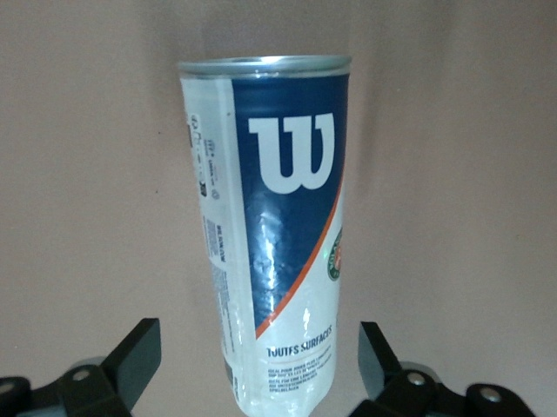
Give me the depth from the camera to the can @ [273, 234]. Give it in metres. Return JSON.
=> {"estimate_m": 0.145}
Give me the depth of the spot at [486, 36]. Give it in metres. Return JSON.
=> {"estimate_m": 0.177}
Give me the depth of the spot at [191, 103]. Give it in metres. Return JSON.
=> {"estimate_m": 0.133}
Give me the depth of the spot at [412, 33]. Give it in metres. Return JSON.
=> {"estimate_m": 0.177}
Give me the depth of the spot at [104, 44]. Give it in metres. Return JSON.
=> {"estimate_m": 0.180}
